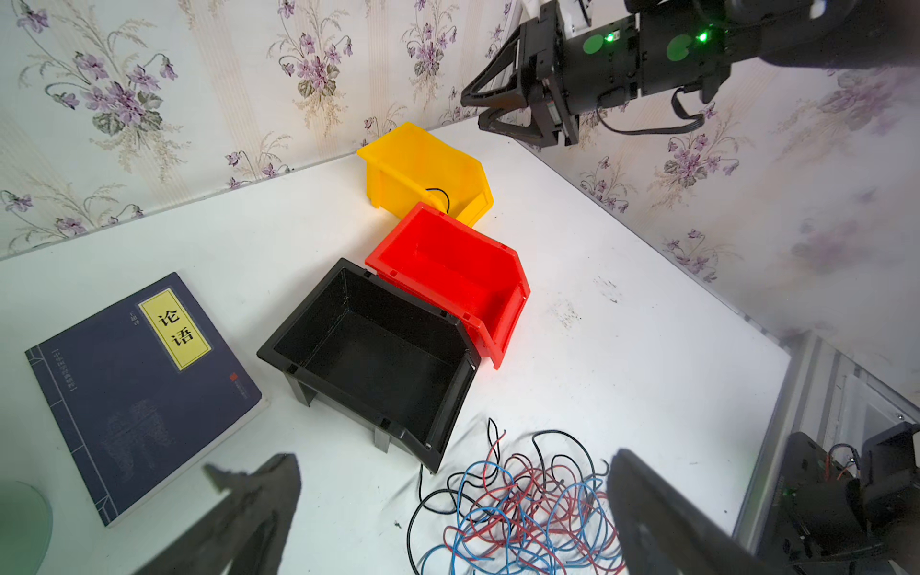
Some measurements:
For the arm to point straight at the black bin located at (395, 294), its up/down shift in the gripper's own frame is 7.0cm down.
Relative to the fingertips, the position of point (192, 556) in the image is lower.
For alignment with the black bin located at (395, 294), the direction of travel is left.
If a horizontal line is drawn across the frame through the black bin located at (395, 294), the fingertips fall below it.
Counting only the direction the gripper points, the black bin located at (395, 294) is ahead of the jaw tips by 22.6cm.
